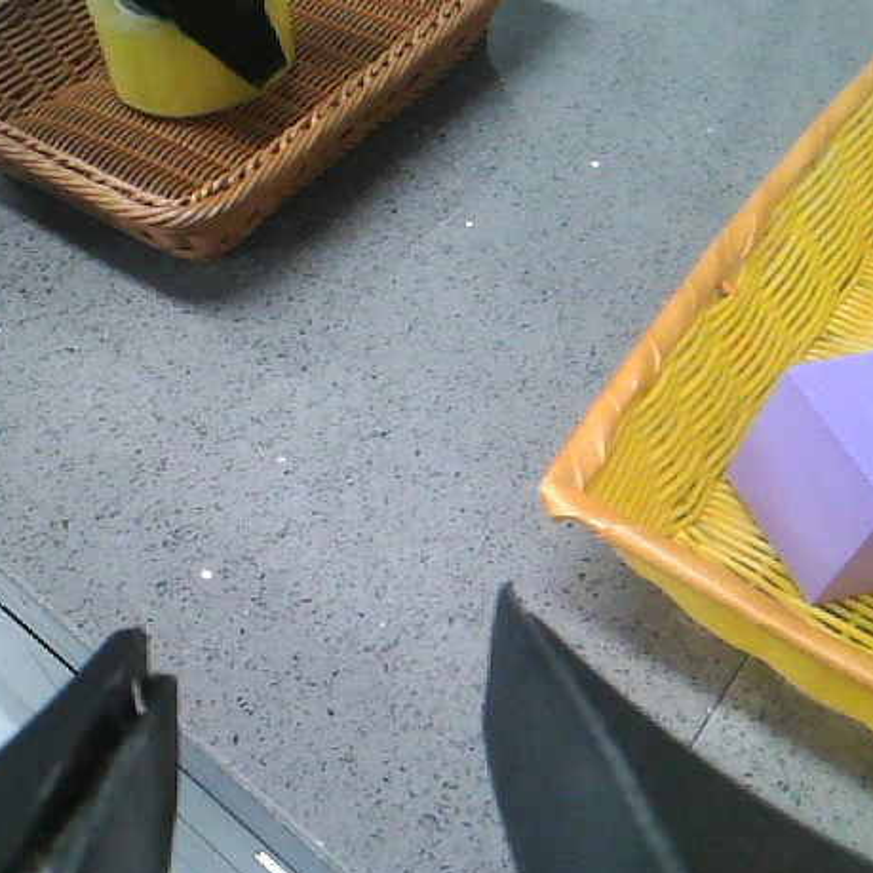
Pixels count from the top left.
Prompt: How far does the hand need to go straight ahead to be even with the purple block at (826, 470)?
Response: 7.3 inches

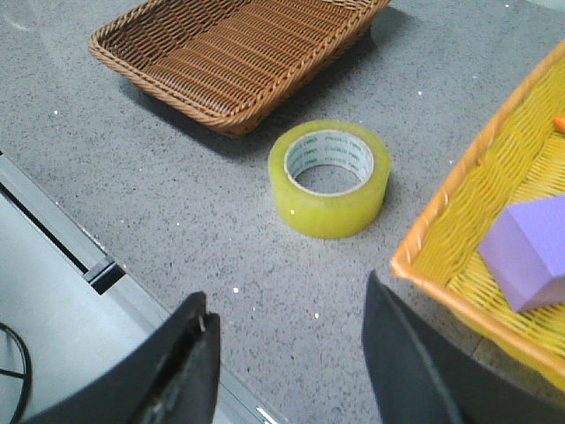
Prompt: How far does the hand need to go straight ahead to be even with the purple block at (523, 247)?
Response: 7.0 inches

